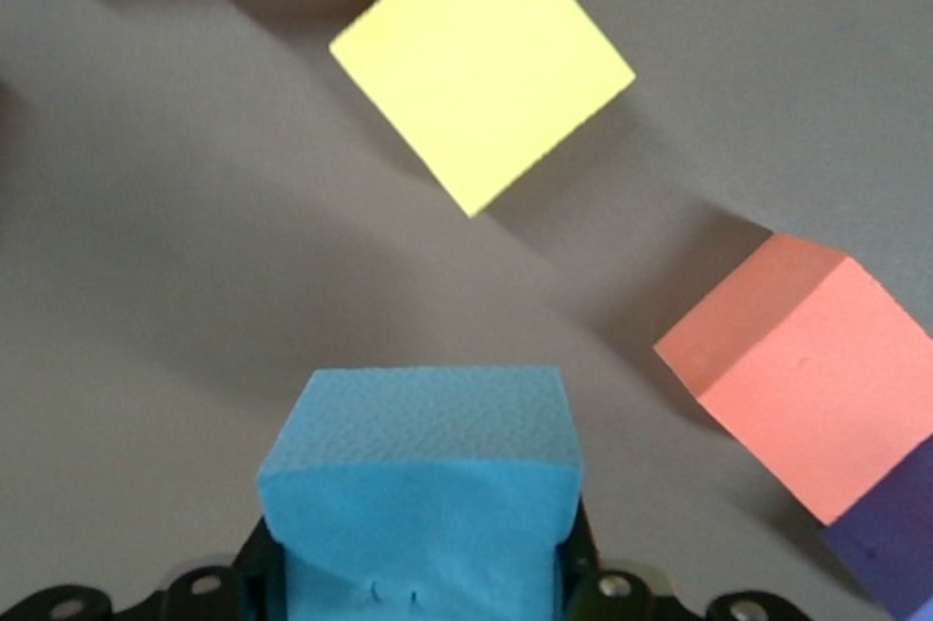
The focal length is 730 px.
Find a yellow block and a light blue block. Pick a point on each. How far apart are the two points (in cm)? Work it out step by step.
Yellow block: at (478, 55), depth ~ 20.1 cm
Light blue block: at (420, 489), depth ~ 12.7 cm
Offset across the image ~ 9.8 cm
Depth offset = 20.1 - 12.7 = 7.4 cm
Distance = sqrt(offset across the image**2 + depth offset**2) = sqrt(9.8**2 + 7.4**2) = 12.3 cm
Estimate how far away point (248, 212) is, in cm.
27.0
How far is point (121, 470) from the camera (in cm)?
28.9
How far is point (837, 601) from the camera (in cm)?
29.5
